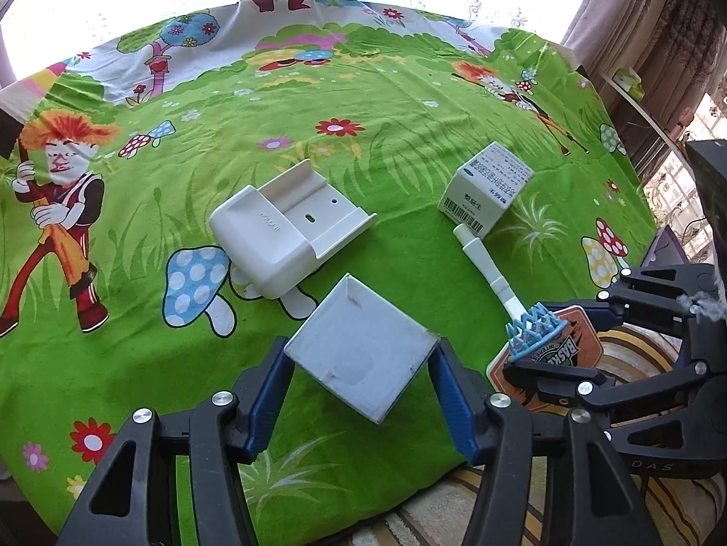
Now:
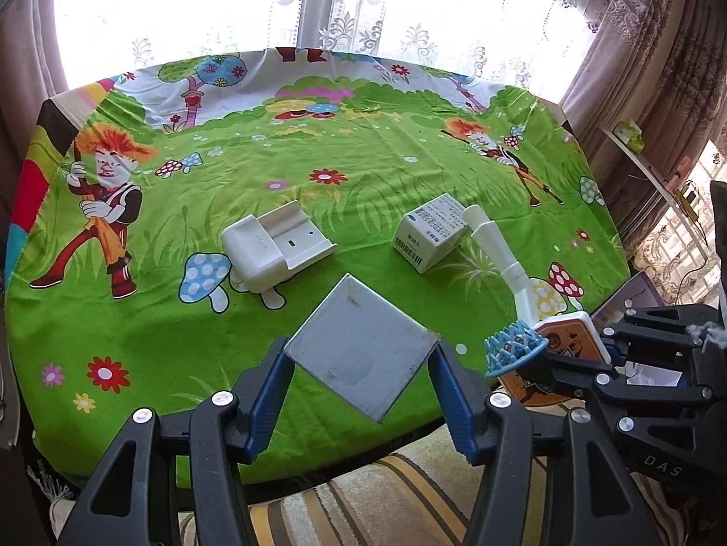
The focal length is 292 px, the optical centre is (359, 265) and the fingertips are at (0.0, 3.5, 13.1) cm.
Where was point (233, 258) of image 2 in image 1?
[231, 251]
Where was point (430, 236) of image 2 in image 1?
[495, 196]
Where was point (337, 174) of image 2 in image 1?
[350, 124]
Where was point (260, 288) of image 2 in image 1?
[278, 291]
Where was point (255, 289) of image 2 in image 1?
[271, 294]
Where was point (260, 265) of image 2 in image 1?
[274, 259]
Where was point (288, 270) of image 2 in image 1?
[316, 260]
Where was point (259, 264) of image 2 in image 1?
[273, 257]
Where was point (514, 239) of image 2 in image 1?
[558, 194]
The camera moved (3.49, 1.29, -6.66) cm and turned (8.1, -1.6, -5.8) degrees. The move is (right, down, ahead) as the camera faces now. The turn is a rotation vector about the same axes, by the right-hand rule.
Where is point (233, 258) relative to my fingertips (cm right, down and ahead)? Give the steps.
Match in image 1: (231, 251)
Lens distortion: small
With the camera's turn undone = (231, 251) rotated by (-8.1, 1.6, 5.8) degrees = (241, 280)
Parallax in y = 280 - 258 = 22 px
Pixels from centre = 280 - 265 = 15 px
Depth = (focal length * move down - pixels from centre * move ahead) / parallax = (292 * 1.29 - 15 * (-6.66)) / 22 = (376.68 - (-99.9)) / 22 = 476.58 / 22 = 21.7 cm
Right of the camera ~ -10.0 cm
Down from the camera ~ -0.6 cm
Offset = (right, down, depth) - fingertips = (-10.0, -0.6, 21.7) - (0.0, 3.5, 13.1) = (-10.0, -4.1, 8.6) cm
Would the fingertips close on that exact spot? no
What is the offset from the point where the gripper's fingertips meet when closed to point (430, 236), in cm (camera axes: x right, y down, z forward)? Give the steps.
Match in image 1: (495, 196)
Lens distortion: too large to triangulate
Estimated depth ~ 23.1 cm
Right of the camera ~ 5.8 cm
Down from the camera ~ -2.3 cm
Offset = (right, down, depth) - fingertips = (5.8, -2.3, 23.1) - (0.0, 3.5, 13.1) = (5.8, -5.8, 10.0) cm
Would the fingertips close on that exact spot? no
